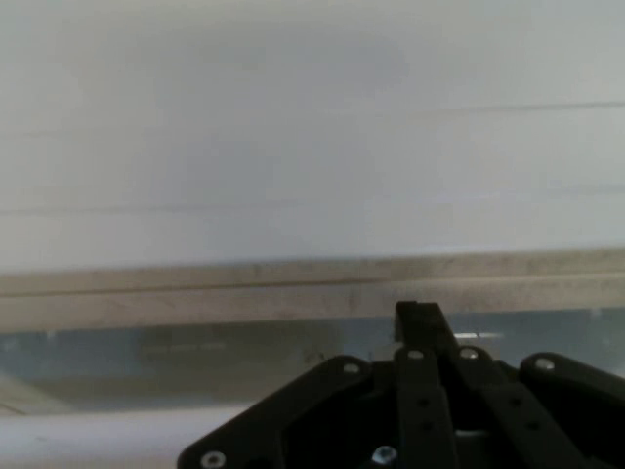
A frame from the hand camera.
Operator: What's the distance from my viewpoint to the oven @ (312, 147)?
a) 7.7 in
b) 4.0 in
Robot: a
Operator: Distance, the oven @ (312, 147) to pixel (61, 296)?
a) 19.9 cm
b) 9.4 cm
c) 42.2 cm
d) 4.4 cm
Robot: b
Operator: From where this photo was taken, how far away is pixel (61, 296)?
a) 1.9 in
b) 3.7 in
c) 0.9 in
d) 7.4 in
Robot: d
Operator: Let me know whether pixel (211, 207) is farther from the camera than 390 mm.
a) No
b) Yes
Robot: a
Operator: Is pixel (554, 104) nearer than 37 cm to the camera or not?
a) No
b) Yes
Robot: b
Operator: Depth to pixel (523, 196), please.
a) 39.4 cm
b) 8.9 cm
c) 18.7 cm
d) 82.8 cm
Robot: c
